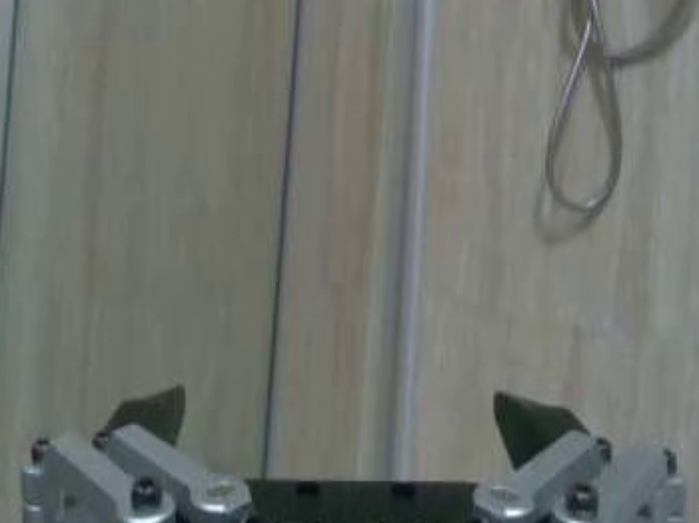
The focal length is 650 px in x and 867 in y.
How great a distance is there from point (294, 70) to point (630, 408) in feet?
2.247

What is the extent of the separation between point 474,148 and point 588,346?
0.326 metres

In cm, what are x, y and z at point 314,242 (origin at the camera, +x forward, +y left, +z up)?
(115.5, 6.4, 2.8)

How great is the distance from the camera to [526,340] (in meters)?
1.164

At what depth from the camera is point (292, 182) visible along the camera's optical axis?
1092mm

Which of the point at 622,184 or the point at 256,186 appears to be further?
the point at 622,184

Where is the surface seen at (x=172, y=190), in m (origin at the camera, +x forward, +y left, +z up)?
(0.861, 0.239, 0.073)

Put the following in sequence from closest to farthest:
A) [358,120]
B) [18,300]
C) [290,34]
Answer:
[18,300]
[290,34]
[358,120]

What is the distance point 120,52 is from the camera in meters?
0.772

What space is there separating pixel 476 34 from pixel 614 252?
0.389 m

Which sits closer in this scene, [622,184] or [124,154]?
[124,154]

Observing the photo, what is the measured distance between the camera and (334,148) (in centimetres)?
118.6

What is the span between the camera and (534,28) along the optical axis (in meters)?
1.184

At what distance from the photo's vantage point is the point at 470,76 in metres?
1.231

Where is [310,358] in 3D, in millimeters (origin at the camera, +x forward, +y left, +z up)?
(1165, 71, -126)

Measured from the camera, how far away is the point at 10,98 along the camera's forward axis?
62.7 cm

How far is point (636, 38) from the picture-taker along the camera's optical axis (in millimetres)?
1109

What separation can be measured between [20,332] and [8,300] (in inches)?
1.23

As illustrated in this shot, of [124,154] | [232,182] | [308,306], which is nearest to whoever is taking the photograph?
[124,154]

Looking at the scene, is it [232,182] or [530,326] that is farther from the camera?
[530,326]

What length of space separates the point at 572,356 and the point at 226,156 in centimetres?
63.0

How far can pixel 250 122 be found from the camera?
39.17 inches

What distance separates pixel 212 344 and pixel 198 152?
0.700ft
